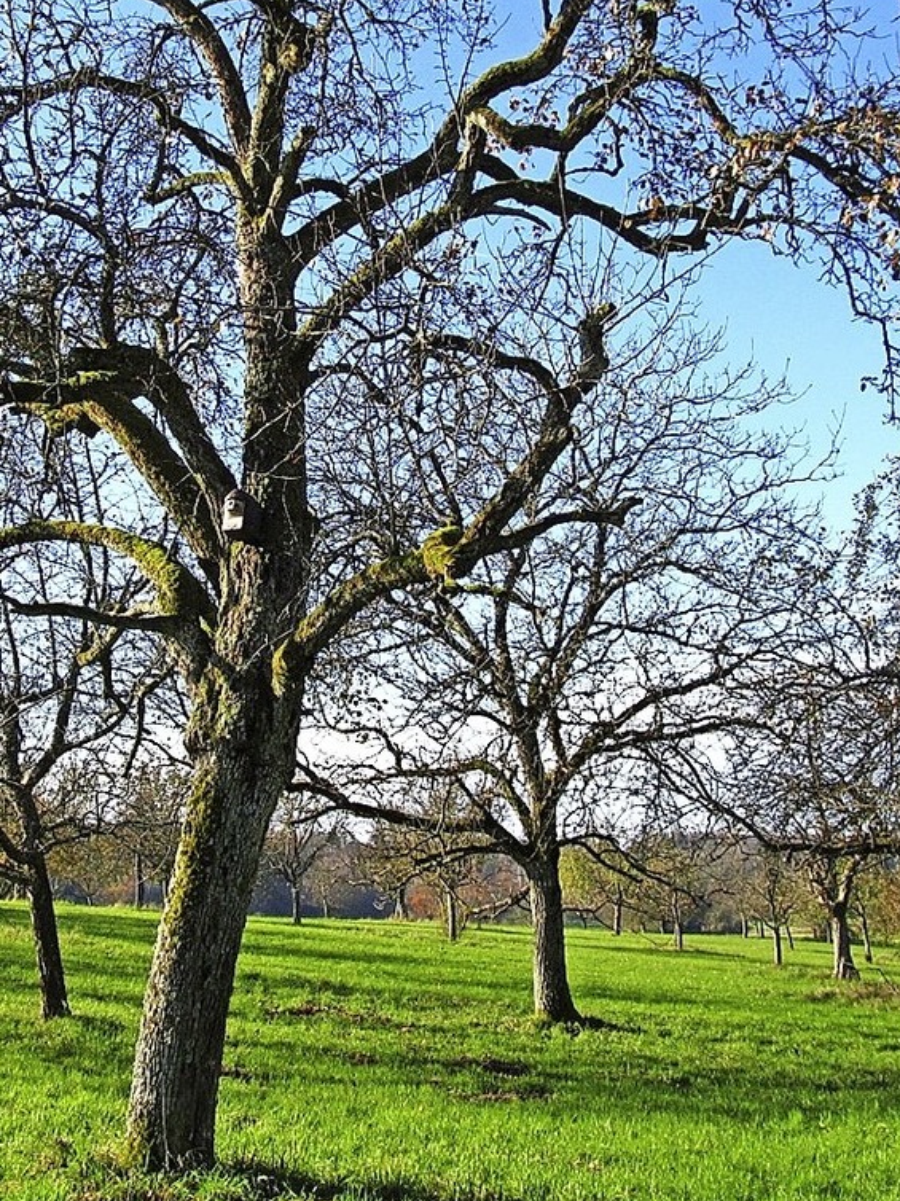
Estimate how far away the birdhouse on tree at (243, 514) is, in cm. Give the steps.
Edges: (243, 490), (243, 542)
Actual size ≈ 34.5 cm
Apparent size = 542 - 490 = 52 px
Focal length ≈ 1130 px
Distance from the camera = focal length × actual size / apparent size = 1130 × 34.5 / 52 = 749.7 cm
